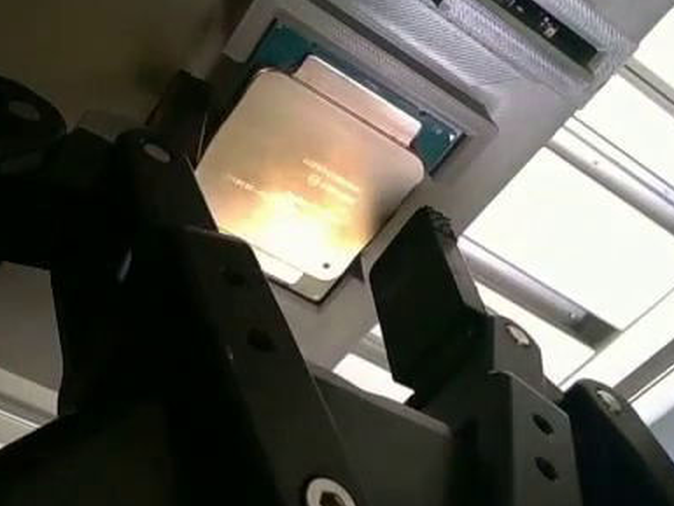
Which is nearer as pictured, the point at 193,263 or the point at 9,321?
the point at 193,263

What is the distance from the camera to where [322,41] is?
13.2 cm

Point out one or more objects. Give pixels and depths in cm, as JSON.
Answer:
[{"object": "cpu", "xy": [310, 168], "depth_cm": 14.4}]

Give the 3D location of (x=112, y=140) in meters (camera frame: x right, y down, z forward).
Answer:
(-0.038, -0.019, 0.113)

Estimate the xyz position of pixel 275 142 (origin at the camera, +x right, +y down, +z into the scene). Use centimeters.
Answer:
(-1.3, -2.3, 14.0)

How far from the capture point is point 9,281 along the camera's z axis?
172 mm

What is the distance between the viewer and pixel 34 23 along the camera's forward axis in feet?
0.444

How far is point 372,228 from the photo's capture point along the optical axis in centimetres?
15.5

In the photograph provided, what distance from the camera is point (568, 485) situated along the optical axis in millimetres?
88

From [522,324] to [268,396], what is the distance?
14.3 cm

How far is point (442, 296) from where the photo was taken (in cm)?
13.4

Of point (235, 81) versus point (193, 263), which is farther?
point (235, 81)

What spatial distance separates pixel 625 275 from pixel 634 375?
0.039 metres

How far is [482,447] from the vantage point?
0.298ft

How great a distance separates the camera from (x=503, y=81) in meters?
0.152

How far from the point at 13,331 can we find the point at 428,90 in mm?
126

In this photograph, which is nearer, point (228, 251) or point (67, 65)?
point (228, 251)

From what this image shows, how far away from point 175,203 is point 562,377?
155 millimetres
